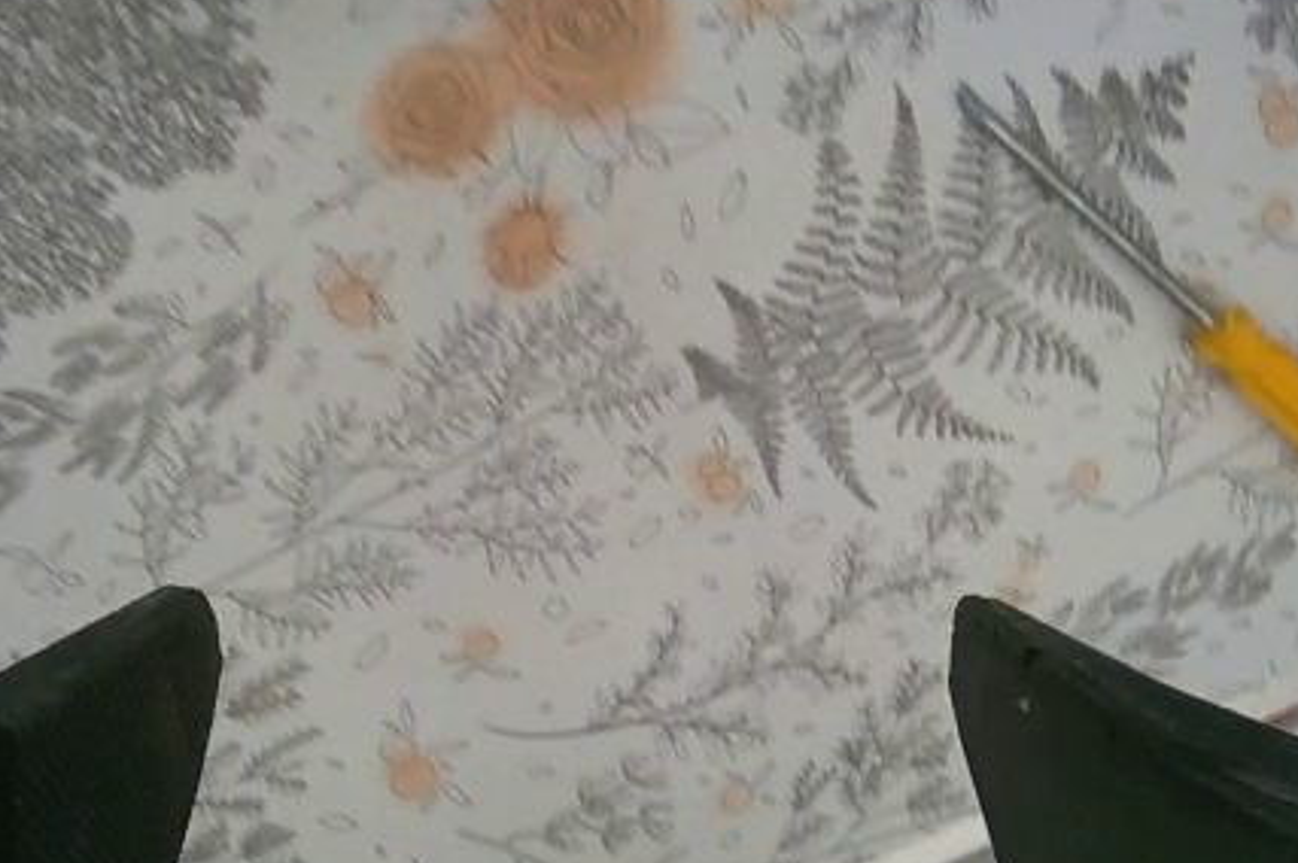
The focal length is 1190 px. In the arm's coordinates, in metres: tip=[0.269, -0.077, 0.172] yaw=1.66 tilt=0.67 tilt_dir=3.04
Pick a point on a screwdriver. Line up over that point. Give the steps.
Screwdriver: pixel (1281, 387)
Spot straight below the gripper: (491, 408)
Error right in the image ≈ 0.219 m
Error up in the image ≈ 0.002 m
Image right, in the arm's axes = (cos(yaw), sin(yaw)) = (cos(1.66), sin(1.66)) = (-0.089, 0.996)
Image up, in the arm's axes = (-sin(yaw), cos(yaw)) = (-0.996, -0.089)
Move = error right · image right + error up · image up = 0.219 · (-0.089, 0.996) + 0.002 · (-0.996, -0.089) = (-0.021, 0.218) m
New position = tip + move = (0.269, -0.077) + (-0.021, 0.218) = (0.248, 0.141) m
Distance to move = √((-0.021)² + 0.218²) = 0.219 m
Lined up already (within 0.02 m)? 0.219 ≥ 0.02, so no
